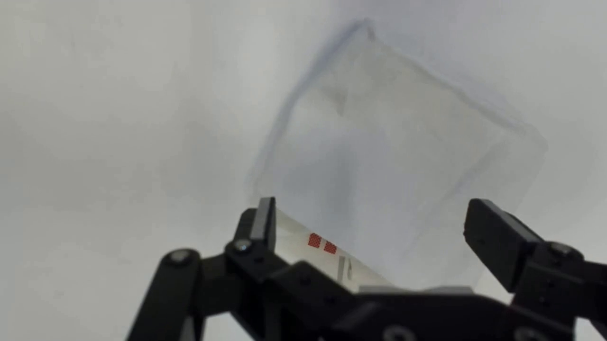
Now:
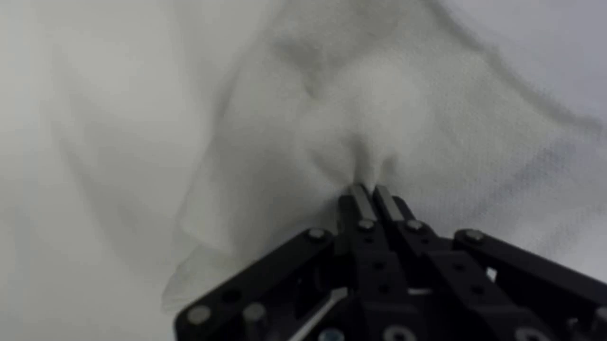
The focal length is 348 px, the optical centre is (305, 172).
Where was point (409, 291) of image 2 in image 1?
on the gripper
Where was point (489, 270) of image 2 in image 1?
on the gripper
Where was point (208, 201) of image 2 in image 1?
out of view
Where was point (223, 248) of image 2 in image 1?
out of view
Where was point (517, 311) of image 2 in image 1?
on the gripper
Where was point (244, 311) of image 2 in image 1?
on the gripper
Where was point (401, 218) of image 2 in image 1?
on the gripper
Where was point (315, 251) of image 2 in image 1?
on the gripper
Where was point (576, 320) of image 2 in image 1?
on the gripper
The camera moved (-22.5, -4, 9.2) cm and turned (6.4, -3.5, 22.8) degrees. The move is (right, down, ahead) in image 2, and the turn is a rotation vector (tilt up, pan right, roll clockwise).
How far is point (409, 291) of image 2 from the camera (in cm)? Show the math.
Same point in image 1: it moves with the camera, so can't triangulate
Estimated depth ≈ 9.1 cm
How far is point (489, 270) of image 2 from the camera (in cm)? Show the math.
Same point in image 1: it moves with the camera, so can't triangulate
Estimated depth ≈ 11.5 cm
